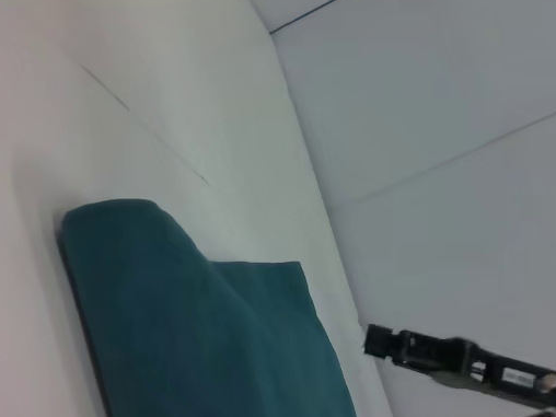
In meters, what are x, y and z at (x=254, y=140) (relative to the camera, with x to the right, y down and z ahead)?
(-0.027, -0.079, 0.779)

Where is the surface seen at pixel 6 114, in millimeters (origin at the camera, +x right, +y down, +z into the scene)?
(-130, -45, 324)

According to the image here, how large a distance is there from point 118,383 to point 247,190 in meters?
0.383

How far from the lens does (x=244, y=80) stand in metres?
0.854

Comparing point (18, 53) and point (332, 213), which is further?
point (332, 213)

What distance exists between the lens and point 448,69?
3.346 ft

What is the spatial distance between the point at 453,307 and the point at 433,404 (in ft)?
0.427

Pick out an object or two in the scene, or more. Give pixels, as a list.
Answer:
- shirt (210,363)

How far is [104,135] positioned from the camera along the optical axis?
1.360 ft

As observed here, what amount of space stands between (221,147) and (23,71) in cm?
29.7

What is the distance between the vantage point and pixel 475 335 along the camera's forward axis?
865 millimetres

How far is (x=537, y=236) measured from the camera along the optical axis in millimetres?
874

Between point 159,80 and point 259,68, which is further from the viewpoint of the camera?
point 259,68

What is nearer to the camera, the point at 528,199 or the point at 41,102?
the point at 41,102

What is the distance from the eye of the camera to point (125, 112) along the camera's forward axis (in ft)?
1.503

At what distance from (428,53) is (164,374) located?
0.859 m

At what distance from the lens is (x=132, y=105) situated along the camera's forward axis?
476 millimetres

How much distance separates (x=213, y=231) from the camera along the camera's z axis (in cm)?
52.5
